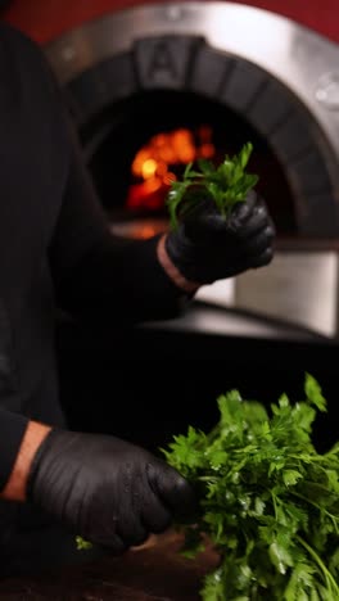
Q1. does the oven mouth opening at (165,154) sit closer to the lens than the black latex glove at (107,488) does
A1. nope

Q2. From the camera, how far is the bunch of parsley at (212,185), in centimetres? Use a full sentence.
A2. The bunch of parsley at (212,185) sits 131.1cm from the camera.

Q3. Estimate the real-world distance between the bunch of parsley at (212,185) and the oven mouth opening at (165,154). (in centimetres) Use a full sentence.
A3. The distance separating the bunch of parsley at (212,185) and the oven mouth opening at (165,154) is roughly 194.9cm.

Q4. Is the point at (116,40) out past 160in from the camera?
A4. nope

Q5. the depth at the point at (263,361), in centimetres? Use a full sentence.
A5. In camera coordinates, the point at (263,361) has a depth of 238.5cm.

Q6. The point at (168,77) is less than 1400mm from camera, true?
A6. nope

